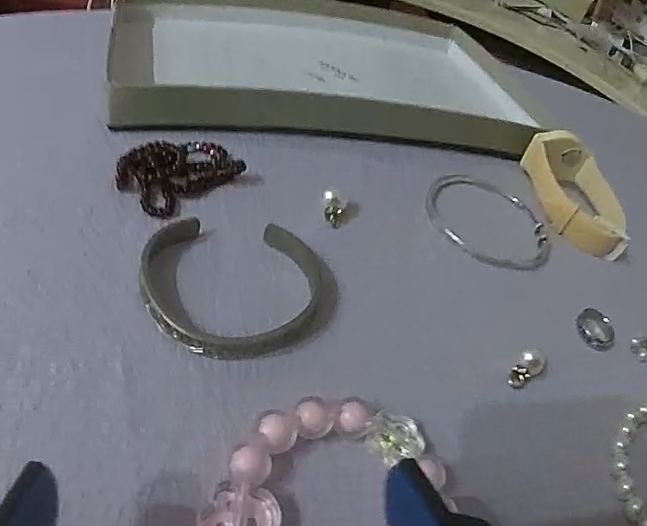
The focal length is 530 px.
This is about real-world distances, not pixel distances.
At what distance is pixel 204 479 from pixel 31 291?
0.10 metres

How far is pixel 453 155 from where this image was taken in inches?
12.40

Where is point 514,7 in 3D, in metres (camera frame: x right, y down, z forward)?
(0.371, -0.478, 0.863)

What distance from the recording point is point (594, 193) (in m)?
0.31

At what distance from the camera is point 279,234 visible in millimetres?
212

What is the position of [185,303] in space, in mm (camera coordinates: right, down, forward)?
(-49, 14, 184)

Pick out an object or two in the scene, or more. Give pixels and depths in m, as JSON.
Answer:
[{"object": "shallow grey box", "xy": [295, 106], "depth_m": 0.271}]

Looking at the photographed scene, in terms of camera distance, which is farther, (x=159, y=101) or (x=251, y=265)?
(x=159, y=101)

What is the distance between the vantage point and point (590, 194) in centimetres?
31.2

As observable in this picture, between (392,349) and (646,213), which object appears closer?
(392,349)

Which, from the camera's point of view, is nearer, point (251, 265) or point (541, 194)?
point (251, 265)

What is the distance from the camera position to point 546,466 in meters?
0.17

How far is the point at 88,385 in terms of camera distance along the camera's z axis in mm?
151

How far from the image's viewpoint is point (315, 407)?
16.0cm

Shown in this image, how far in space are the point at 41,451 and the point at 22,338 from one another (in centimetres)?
4.4

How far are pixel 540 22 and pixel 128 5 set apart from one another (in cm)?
78.7

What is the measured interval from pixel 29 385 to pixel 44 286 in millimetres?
43

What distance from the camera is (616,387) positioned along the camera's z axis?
0.21m
